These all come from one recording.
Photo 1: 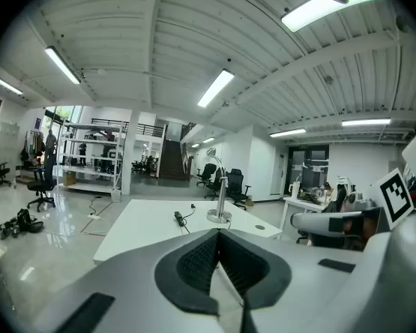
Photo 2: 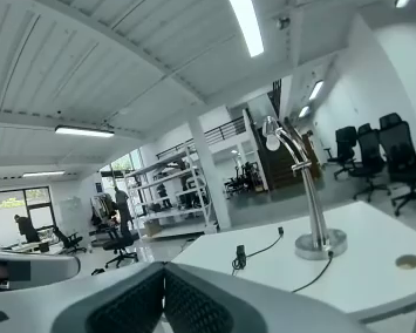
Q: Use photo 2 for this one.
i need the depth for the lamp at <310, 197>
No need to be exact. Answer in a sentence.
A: Measured from the camera, the lamp at <310, 197> is 0.5 metres away.
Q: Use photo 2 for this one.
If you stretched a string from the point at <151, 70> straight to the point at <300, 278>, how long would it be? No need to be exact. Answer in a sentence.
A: The distance separating the point at <151, 70> and the point at <300, 278> is roughly 2.5 metres.
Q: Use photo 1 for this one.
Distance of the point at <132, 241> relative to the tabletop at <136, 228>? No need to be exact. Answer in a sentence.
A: The Euclidean distance from the tabletop at <136, 228> to the point at <132, 241> measures 0.1 metres.
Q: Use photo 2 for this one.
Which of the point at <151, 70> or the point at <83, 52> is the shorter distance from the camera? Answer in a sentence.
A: In the comparison between the point at <151, 70> and the point at <83, 52>, the closer to the camera is the point at <83, 52>.
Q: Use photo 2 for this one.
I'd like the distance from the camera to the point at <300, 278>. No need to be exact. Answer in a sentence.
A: The depth of the point at <300, 278> is 0.4 metres.
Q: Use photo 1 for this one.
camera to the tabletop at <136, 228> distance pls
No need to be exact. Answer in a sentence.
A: The tabletop at <136, 228> is at a depth of 0.4 metres.
